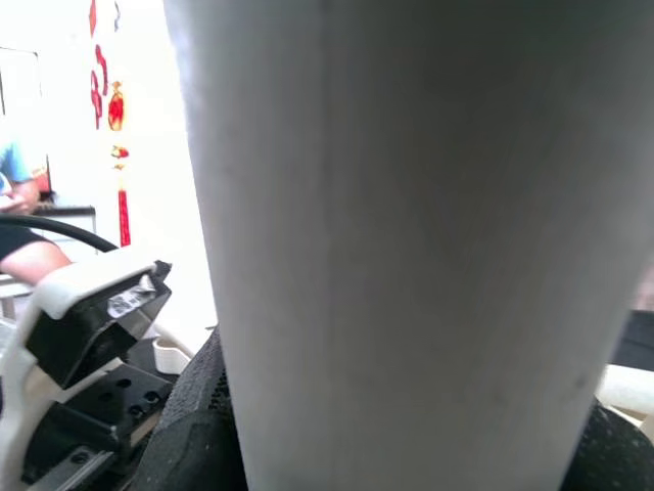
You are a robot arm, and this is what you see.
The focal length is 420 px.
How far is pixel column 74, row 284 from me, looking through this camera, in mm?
The camera is 126mm from pixel column 74, row 284.

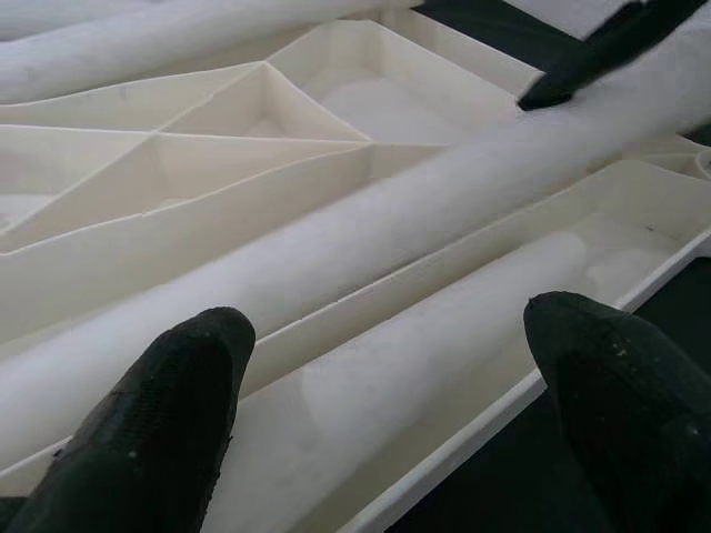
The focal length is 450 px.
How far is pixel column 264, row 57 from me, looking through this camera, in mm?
The camera is 282mm from pixel column 264, row 57.

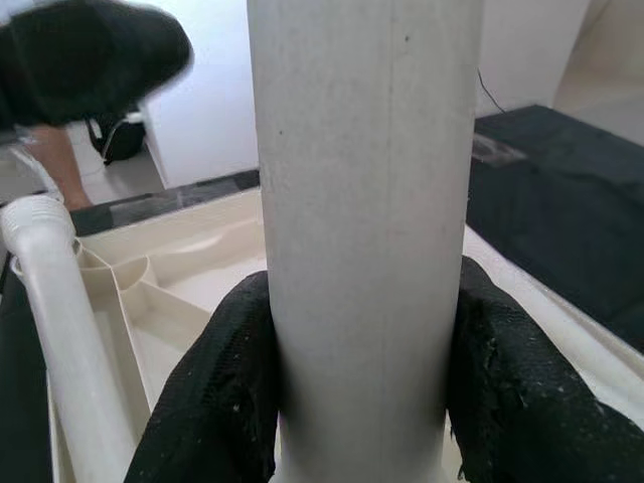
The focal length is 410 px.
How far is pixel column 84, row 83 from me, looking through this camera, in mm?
The camera is 97mm from pixel column 84, row 83.

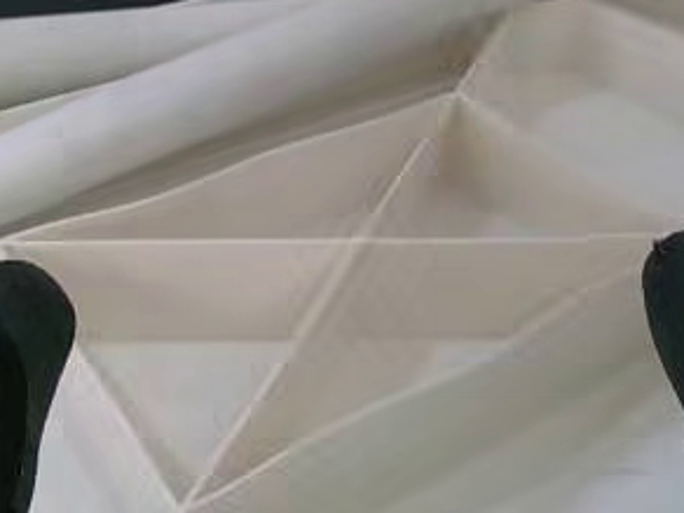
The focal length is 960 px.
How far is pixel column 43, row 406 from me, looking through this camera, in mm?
The camera is 94mm from pixel column 43, row 406.

